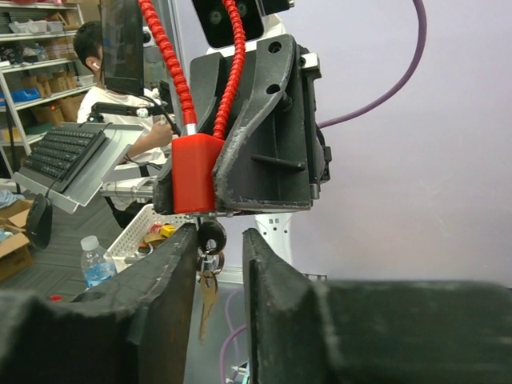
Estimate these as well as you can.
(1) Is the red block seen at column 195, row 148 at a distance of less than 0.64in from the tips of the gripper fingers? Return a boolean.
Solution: False
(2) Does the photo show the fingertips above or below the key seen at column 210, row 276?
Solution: Above
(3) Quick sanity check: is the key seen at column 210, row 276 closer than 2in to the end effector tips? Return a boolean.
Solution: True
